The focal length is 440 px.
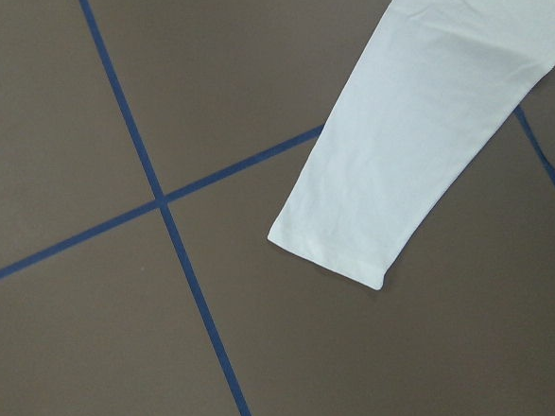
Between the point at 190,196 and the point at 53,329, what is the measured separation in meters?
0.206

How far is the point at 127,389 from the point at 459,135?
1.476 feet

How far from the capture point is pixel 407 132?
0.486m

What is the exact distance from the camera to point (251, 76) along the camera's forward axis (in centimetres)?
50.6

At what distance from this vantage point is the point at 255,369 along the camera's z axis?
1.513ft

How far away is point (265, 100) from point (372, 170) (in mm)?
144

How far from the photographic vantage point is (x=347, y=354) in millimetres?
459

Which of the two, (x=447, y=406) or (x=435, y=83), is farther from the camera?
(x=435, y=83)

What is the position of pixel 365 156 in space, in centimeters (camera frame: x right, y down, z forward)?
(9.7, -5.7, 48.5)

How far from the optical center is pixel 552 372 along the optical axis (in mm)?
445

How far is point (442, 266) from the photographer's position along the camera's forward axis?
0.465 meters

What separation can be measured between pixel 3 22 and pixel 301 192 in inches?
16.50

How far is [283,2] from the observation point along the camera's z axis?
1.693 ft

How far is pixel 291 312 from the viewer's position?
468mm

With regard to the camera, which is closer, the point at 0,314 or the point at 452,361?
the point at 452,361

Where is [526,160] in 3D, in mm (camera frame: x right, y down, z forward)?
(269, -52, 476)

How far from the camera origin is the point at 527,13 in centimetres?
49.8

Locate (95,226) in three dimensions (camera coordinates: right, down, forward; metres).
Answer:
(-0.202, 0.020, 0.489)

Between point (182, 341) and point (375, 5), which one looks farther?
point (375, 5)

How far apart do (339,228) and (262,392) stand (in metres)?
0.190

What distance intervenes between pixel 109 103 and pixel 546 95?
1.618 ft
